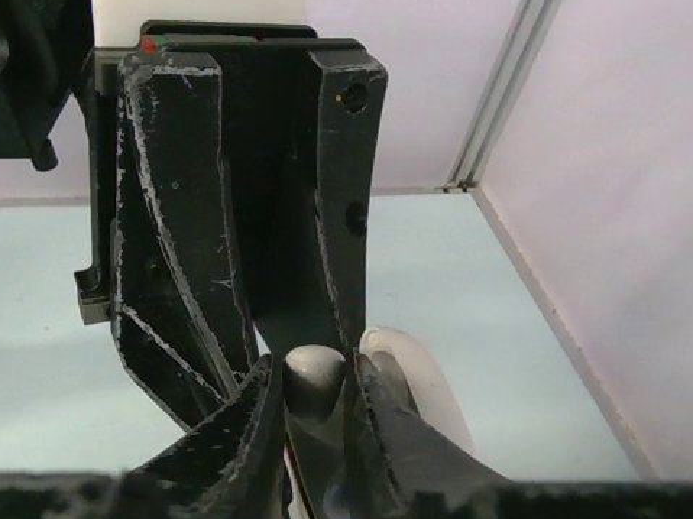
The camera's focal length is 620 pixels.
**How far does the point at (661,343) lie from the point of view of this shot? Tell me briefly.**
Close to 600 millimetres.

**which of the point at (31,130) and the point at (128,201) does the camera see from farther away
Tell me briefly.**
Looks like the point at (31,130).

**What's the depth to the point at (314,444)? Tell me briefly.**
Estimated at 138 millimetres.

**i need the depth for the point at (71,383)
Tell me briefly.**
It's 532 millimetres away.

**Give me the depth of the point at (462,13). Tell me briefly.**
That's 732 millimetres.

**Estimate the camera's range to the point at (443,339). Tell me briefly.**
Somewhere near 662 millimetres.

